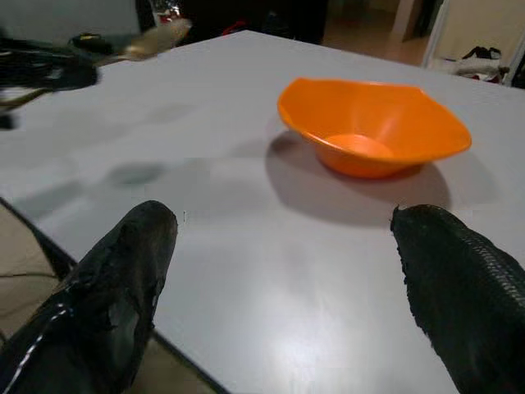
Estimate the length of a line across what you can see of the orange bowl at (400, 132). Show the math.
True size ≈ 16.2 cm
Opposite edges: (283, 123), (471, 139)
Apparent size = √((471 − 283)² + (139 − 123)²) = 189 px
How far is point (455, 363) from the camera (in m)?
0.07
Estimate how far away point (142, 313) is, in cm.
7.2
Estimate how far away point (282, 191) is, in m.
0.31
